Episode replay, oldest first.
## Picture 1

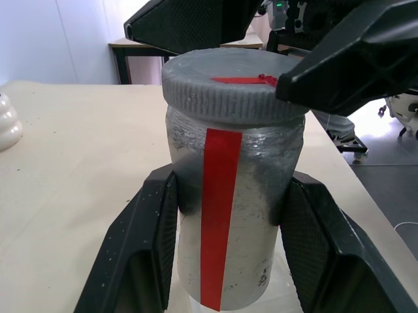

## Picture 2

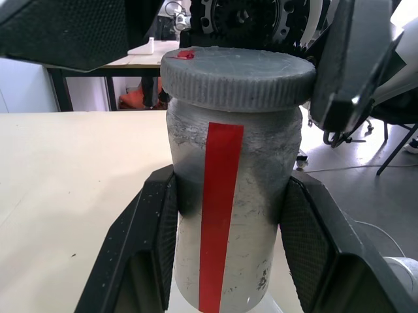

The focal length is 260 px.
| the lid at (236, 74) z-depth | 2.4 inches |
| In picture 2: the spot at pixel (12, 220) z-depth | 12.2 inches |
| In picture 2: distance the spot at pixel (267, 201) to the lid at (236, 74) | 1.6 inches |
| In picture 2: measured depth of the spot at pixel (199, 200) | 3.1 inches |
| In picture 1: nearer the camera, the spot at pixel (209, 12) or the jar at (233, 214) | the jar at (233, 214) |
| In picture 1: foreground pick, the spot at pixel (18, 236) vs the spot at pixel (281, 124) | the spot at pixel (281, 124) |
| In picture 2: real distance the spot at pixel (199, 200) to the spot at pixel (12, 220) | 13.2 inches |
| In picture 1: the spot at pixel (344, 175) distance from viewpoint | 13.6 inches |
